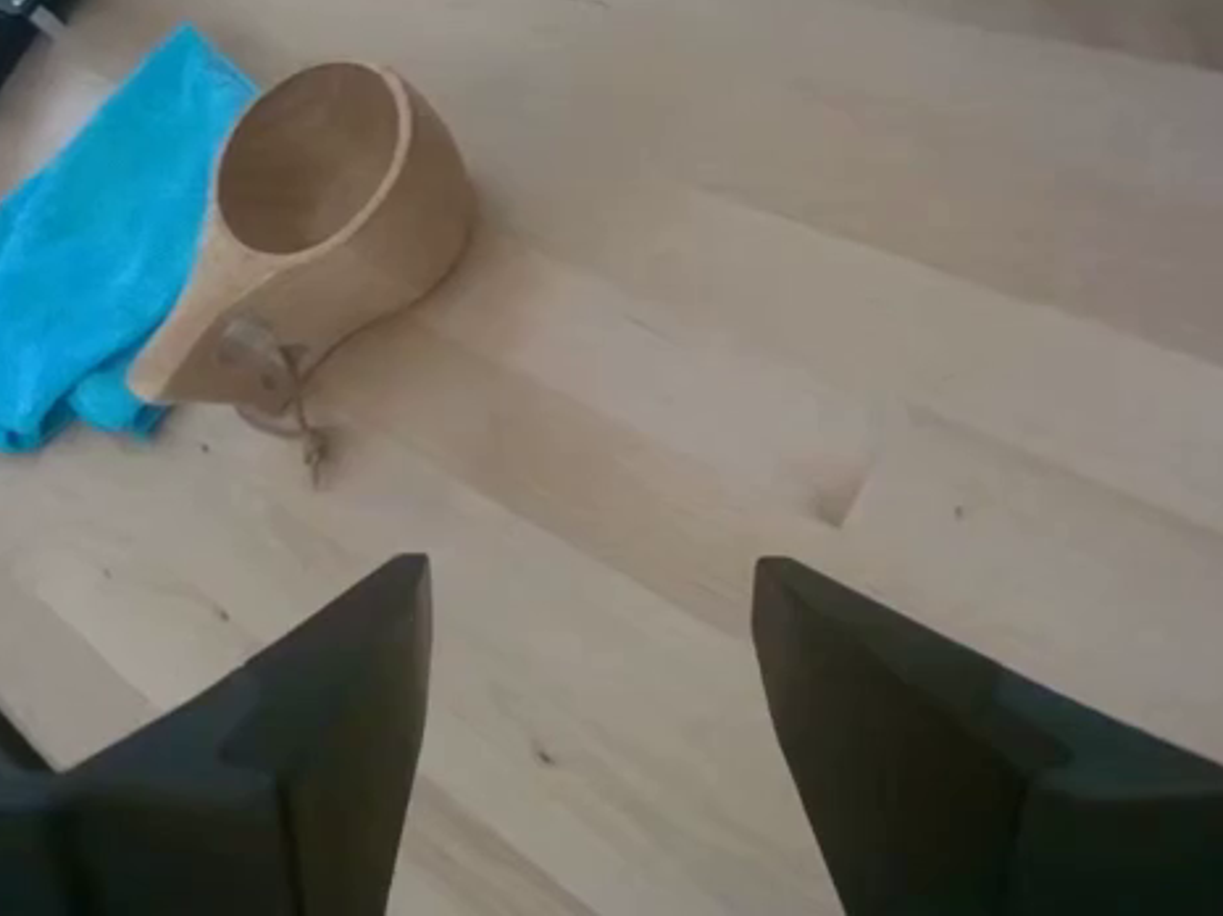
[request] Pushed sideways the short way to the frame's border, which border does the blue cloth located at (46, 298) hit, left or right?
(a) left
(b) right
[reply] a
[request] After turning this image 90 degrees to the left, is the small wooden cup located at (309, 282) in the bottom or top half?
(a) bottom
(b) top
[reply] a
